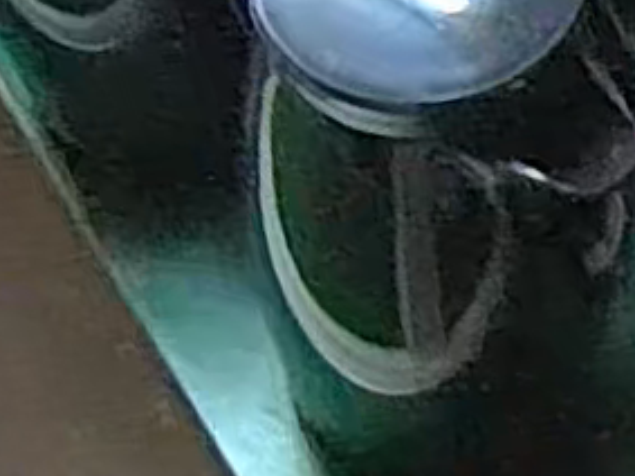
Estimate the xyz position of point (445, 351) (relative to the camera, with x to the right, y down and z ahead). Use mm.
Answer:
(36, 32, 435)

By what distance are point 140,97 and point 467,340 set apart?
16.8cm

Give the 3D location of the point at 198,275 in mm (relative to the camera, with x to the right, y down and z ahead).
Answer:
(-43, 13, 570)

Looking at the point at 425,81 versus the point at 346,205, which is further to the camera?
the point at 346,205

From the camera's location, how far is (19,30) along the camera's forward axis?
0.519 meters

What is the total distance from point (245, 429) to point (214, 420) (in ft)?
0.038

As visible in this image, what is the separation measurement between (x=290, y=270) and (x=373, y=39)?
0.101 meters

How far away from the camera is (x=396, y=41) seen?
34.0cm

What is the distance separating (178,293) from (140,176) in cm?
4.4

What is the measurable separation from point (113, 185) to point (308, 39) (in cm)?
23.1

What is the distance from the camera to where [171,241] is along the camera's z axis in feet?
1.855

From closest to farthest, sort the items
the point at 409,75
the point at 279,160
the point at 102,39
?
the point at 409,75, the point at 279,160, the point at 102,39

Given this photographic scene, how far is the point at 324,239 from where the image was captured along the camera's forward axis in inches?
16.25

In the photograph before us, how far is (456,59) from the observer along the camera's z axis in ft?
1.112

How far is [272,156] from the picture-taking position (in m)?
0.398

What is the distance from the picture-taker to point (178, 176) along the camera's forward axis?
1.833 ft

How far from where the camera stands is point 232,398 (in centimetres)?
55.1

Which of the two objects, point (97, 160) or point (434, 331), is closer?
point (434, 331)

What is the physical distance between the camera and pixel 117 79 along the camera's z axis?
0.544m

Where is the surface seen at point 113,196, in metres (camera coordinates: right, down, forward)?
(-0.073, -0.015, 0.557)

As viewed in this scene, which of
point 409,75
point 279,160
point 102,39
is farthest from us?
point 102,39

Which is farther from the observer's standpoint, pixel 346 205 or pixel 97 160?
pixel 97 160

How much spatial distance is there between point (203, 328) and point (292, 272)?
143 millimetres
